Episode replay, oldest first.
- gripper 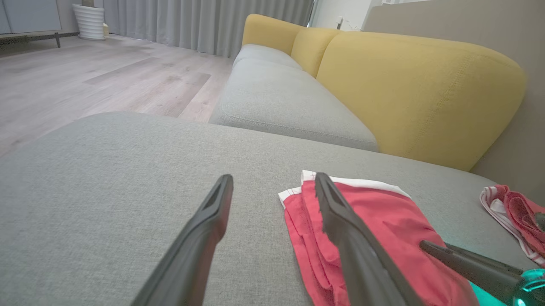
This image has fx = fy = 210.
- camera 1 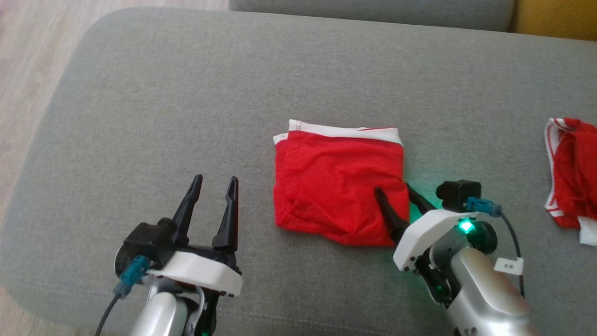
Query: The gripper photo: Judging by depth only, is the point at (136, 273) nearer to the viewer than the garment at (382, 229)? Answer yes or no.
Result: Yes
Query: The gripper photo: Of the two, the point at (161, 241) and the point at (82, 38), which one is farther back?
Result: The point at (82, 38) is farther.
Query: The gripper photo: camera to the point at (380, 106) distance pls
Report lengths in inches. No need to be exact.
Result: Its depth is about 31 in.
